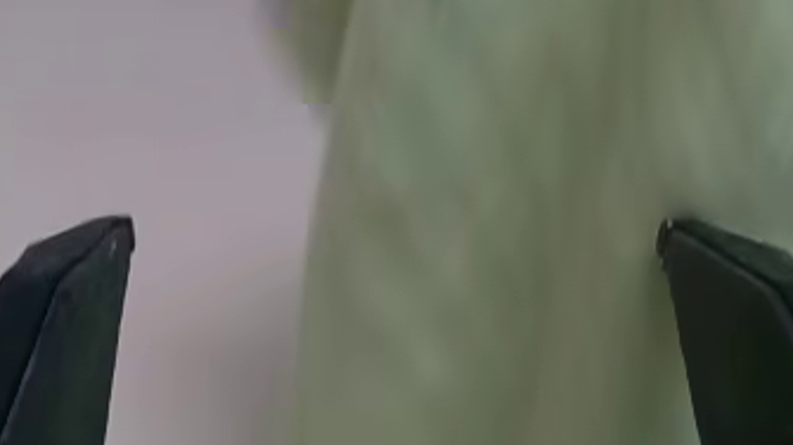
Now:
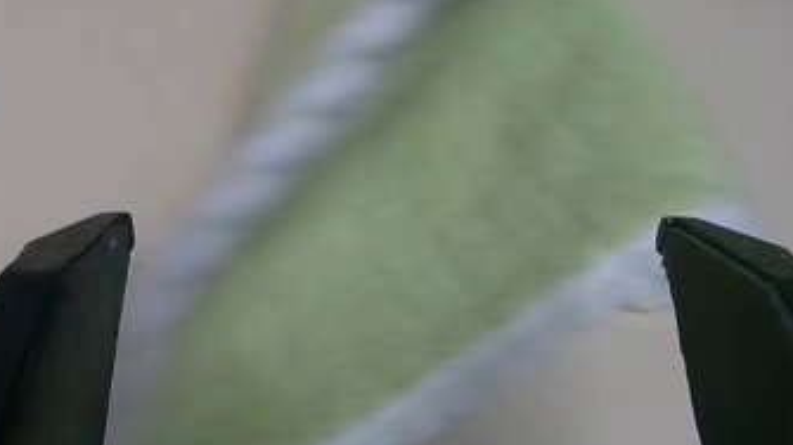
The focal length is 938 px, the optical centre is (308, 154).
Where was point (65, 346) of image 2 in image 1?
on the gripper
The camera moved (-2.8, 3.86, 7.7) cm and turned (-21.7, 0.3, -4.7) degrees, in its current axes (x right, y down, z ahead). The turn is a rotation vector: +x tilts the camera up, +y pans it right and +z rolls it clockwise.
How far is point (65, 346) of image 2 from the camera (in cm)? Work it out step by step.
Match in image 1: it moves with the camera, so can't triangulate
Depth: about 9.6 cm
